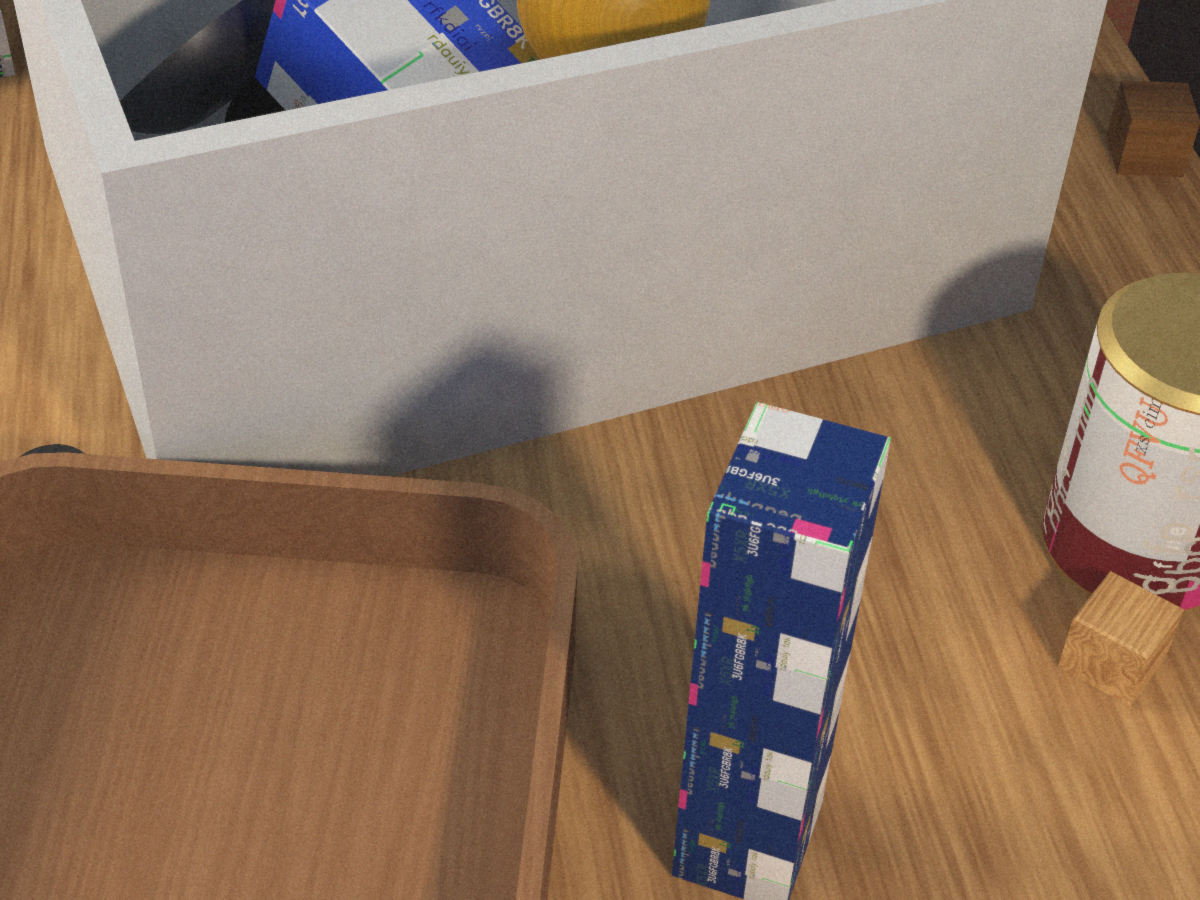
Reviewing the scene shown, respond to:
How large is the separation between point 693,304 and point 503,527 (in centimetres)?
12.6

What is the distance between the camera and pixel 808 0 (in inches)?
37.06

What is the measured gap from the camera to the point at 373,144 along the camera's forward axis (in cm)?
64.7

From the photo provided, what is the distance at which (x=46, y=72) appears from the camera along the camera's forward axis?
0.753 meters

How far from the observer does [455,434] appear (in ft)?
2.485

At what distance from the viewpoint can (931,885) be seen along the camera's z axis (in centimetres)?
63.4

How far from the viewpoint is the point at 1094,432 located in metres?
0.681

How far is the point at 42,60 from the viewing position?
75.8cm

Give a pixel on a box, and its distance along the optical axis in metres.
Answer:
[773, 647], 0.536 metres

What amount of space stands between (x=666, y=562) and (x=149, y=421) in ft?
0.652

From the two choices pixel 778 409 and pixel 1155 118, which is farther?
pixel 1155 118

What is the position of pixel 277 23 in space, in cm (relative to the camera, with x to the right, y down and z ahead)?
(-12.6, -16.7, 75.3)

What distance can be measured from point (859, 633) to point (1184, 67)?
0.622m

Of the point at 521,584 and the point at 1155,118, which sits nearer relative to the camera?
the point at 521,584

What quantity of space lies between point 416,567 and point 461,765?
92 millimetres

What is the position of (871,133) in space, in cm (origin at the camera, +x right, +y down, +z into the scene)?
(10.3, -12.0, 73.2)

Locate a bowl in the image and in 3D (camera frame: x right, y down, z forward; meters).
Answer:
(201, 72), at (-0.163, -0.154, 0.786)

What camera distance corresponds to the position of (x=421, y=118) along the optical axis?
2.125 feet

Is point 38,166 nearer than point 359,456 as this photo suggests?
No
